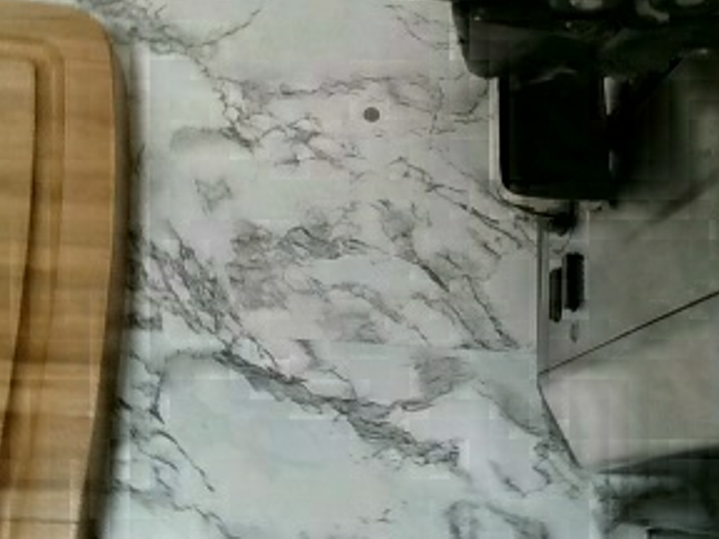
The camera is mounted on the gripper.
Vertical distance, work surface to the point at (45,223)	0.7 in
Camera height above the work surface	10.2 in
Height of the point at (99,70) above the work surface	0.7 in
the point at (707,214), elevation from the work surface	5.3 in
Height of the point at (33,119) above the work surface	0.7 in
